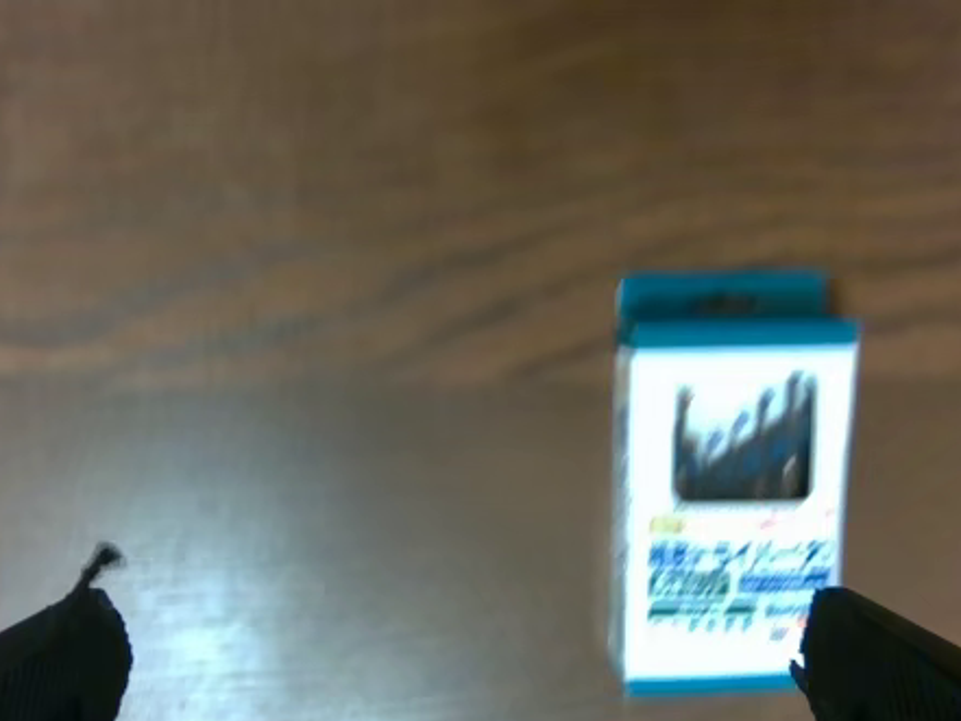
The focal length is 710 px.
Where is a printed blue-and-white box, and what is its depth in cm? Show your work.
Position in the image: (737, 345)
Endpoints: (730, 691), (738, 273)
Span in the image = sqrt((738 - 730)**2 + (691 - 273)**2) = 418 px
Physical span ~ 14.8 cm
Distance from the camera = focal length * physical span / span in the image = 710 * 14.8 / 418 = 25.1 cm
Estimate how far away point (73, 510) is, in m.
0.25
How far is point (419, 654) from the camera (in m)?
0.27
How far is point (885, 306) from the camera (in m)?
0.25
